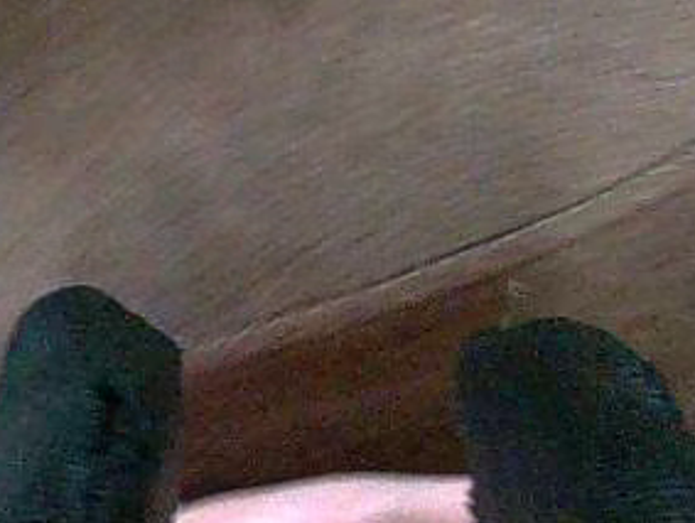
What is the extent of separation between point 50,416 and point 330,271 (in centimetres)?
8.4

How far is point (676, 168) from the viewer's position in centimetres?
16.6

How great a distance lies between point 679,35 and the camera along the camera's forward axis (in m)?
0.162

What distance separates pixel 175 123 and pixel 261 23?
2.1 centimetres

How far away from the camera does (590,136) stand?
6.29 inches

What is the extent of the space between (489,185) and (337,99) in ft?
0.088

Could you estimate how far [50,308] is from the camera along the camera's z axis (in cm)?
8.4

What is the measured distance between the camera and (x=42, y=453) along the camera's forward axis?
6.7cm

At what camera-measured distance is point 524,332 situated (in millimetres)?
109

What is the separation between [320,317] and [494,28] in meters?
0.052

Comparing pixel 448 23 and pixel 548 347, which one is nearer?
pixel 548 347

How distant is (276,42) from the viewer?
0.153 m

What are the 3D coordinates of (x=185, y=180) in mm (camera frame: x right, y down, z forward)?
(-25, -12, 149)

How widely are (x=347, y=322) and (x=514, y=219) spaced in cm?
3.0

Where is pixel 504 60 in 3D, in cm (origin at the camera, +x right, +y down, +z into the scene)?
(2.4, -3.1, 15.7)

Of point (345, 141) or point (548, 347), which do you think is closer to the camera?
point (548, 347)

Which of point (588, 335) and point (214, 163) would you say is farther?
point (214, 163)

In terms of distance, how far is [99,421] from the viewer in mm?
72

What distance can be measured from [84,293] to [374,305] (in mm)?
74

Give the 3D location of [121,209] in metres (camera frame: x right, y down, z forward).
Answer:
(-0.034, -0.008, 0.148)

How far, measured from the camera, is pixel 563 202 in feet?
0.524
